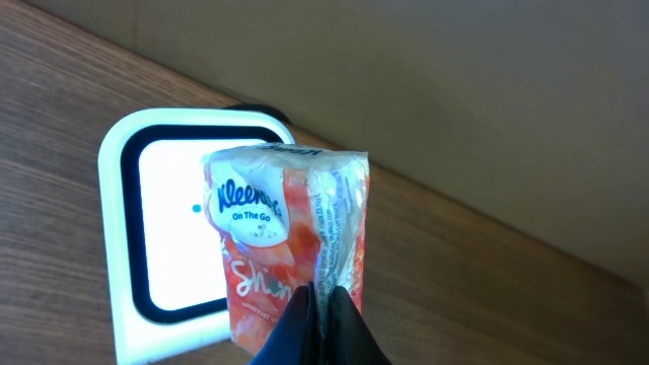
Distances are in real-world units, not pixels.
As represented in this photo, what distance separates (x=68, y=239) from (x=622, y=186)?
1.343ft

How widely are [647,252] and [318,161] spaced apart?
0.497 metres

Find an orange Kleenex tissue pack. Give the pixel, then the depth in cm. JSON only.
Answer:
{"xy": [272, 228], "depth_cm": 10.1}

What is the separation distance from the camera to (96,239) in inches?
7.44

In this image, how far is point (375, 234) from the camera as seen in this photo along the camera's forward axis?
0.292 metres

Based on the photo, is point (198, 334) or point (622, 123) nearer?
point (198, 334)

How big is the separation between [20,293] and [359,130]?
23.5cm

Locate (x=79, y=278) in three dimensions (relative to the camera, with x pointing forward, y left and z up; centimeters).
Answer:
(18.0, 13.4, -5.4)

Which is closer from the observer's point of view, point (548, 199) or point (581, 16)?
point (581, 16)

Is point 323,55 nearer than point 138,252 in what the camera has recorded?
No

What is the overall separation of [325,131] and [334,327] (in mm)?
224

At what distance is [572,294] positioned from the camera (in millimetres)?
426

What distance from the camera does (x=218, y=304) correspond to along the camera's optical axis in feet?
0.497

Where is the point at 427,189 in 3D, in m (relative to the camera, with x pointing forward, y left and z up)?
(0.340, -0.110, -0.008)

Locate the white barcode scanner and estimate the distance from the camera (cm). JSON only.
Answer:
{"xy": [163, 254], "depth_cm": 14.2}

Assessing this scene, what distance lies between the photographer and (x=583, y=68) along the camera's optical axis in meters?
0.182

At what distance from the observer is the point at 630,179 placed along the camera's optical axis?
267 millimetres

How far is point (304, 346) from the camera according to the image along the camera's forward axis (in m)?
0.062

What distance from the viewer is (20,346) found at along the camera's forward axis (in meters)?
0.162
